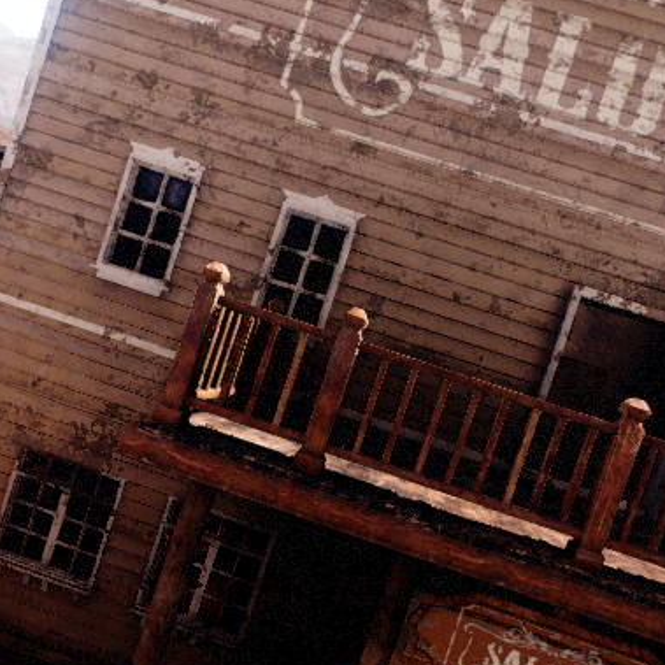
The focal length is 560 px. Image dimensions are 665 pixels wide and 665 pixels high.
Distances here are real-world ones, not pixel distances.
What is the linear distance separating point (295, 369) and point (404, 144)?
13.8ft

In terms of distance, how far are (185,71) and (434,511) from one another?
20.4 feet

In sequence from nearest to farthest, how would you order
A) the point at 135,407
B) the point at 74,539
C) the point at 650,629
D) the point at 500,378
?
the point at 650,629 → the point at 500,378 → the point at 135,407 → the point at 74,539

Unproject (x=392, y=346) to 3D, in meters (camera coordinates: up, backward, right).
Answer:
(-0.20, -6.77, 0.74)

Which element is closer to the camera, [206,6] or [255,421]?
[255,421]

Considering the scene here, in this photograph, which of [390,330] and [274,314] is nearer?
[274,314]

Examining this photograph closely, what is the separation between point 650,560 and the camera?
11.0ft

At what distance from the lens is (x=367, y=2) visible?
7.12m

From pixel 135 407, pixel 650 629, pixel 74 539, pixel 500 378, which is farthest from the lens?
pixel 74 539

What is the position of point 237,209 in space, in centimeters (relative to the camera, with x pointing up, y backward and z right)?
(146, -711, -113)

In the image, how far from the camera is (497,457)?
6.52 meters

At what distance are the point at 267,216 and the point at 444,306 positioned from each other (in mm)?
2416

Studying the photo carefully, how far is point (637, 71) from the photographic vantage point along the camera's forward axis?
6.67 m

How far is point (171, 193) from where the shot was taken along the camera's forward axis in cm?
1170

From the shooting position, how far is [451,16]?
6.98 meters

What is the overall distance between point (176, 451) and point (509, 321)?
174 inches

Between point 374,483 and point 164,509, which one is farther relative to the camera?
point 164,509

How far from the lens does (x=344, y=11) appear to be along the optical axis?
23.5 ft

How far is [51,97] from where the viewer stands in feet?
24.6

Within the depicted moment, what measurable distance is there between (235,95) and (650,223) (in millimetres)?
5184

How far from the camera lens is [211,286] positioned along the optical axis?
3810 mm

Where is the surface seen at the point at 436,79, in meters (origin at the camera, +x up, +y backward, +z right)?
(2.98, -6.95, 1.27)

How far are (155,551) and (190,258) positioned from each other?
365cm
